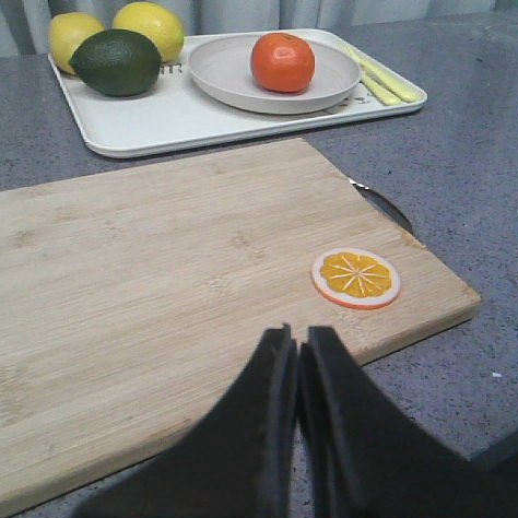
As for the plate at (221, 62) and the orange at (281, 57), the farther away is the plate.
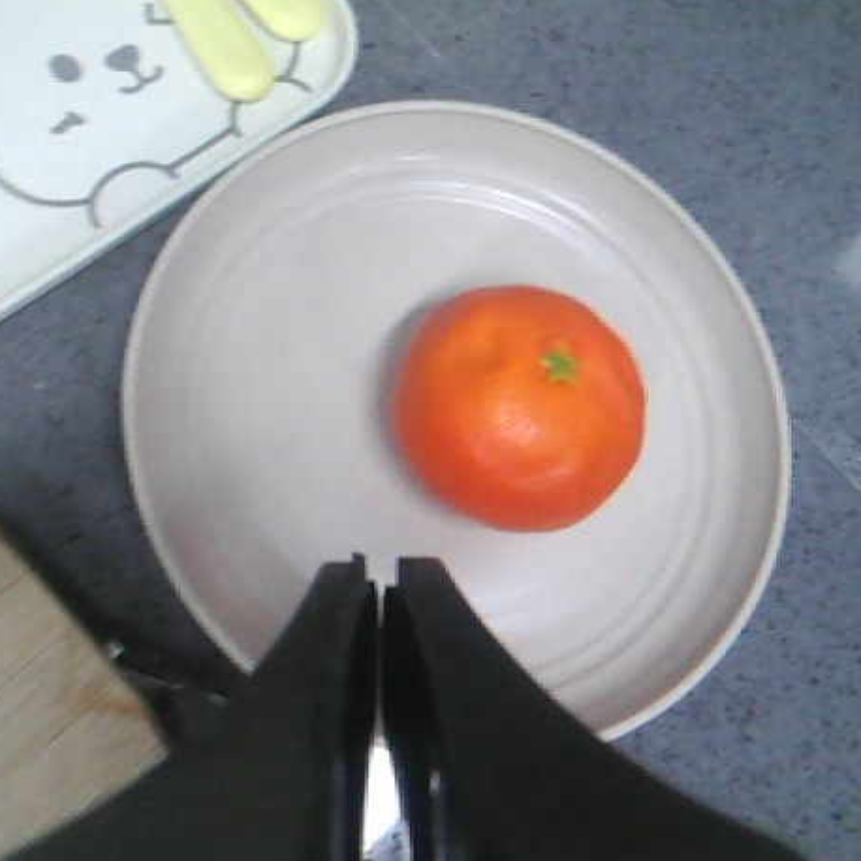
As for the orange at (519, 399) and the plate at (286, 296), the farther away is the plate.
